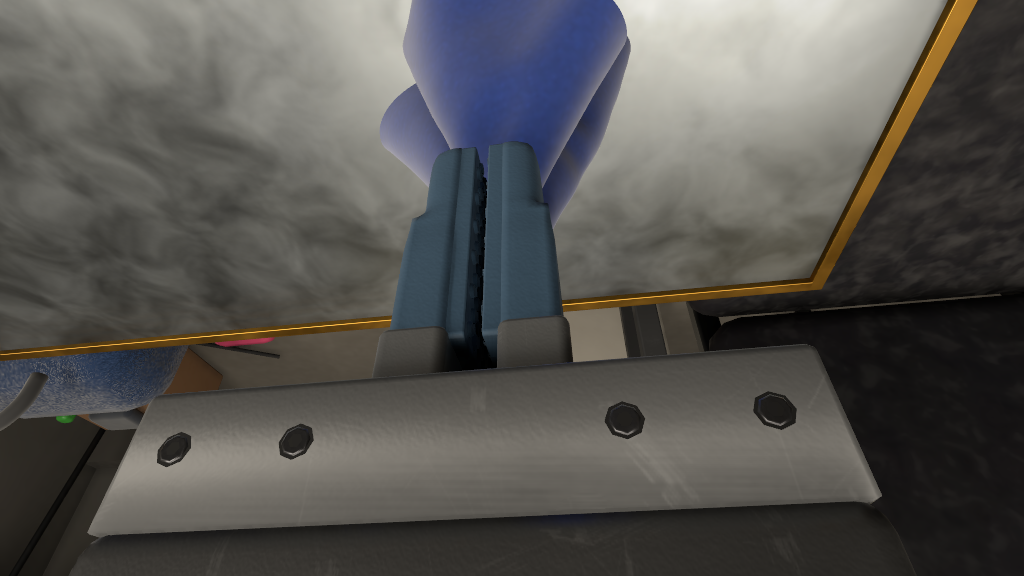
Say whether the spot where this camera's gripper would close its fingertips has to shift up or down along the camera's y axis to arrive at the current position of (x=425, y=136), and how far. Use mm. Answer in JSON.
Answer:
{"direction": "up", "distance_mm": 33}

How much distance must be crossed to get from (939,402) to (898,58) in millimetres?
763

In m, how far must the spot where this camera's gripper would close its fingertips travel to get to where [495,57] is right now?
0.04

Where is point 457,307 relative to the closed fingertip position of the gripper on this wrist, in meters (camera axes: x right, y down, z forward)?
(-0.005, 0.025, -0.043)

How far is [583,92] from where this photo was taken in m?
0.14

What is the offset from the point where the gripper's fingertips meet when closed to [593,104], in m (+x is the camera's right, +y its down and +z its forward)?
(0.036, -0.050, 0.065)

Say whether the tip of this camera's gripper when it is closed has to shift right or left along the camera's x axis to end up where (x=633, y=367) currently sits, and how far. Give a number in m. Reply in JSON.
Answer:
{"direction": "right", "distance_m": 0.020}

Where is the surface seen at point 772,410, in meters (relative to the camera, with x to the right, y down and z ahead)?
(0.031, 0.015, 0.060)

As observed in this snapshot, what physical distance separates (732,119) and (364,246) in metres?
0.28

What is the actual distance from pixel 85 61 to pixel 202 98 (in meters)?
0.06

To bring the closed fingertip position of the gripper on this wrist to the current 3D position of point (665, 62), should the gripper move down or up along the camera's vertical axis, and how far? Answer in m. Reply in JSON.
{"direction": "up", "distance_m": 0.108}

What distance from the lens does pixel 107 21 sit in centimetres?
27.0

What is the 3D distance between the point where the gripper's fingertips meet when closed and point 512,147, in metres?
0.02

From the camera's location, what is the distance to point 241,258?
0.42 metres

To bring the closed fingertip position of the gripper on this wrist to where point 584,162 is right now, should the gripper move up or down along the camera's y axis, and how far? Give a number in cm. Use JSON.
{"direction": "up", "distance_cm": 2.6}

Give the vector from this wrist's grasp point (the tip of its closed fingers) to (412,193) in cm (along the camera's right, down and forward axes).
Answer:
(-6.8, -4.7, 23.4)

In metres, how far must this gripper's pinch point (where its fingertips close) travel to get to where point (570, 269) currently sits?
0.31

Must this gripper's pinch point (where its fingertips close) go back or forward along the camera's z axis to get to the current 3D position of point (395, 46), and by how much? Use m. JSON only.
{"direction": "forward", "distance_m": 0.151}

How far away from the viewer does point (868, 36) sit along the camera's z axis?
277 millimetres

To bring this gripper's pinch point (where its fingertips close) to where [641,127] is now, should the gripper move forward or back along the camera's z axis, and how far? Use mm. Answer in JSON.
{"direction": "forward", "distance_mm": 192}
